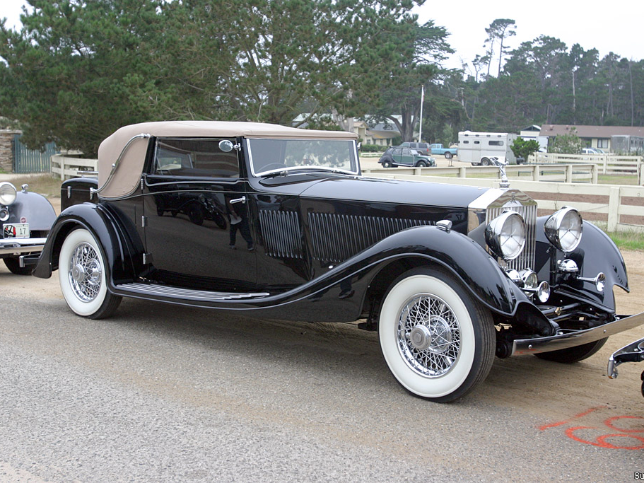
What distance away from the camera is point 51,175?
23360 millimetres

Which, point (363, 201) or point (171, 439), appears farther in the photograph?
point (363, 201)

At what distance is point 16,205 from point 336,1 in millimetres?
16166

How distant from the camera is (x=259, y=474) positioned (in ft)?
10.0

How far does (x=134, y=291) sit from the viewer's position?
542 cm

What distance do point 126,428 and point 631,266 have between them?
7.01m

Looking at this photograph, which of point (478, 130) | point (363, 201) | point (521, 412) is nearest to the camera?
point (521, 412)

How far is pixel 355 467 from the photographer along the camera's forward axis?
3.12 m

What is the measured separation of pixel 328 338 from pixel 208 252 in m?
1.18

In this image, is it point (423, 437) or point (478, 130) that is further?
point (478, 130)

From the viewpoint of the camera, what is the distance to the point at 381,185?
4.75 metres

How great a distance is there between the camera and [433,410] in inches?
151

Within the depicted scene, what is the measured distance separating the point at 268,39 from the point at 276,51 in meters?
0.91

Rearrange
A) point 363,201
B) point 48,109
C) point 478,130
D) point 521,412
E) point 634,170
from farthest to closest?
point 478,130
point 634,170
point 48,109
point 363,201
point 521,412

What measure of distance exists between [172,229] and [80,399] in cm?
184

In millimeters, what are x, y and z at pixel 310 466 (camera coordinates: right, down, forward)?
(-53, 1052, 3140)

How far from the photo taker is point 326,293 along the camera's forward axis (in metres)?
4.36

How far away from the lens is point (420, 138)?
243 feet

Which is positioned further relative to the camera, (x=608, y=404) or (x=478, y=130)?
(x=478, y=130)

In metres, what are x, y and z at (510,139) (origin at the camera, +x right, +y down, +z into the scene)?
(13.37, -7.21, 47.33)

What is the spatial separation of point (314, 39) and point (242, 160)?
16.8 metres

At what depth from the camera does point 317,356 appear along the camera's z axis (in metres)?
4.92

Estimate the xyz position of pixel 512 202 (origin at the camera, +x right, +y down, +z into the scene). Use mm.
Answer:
(1279, -261, 4491)
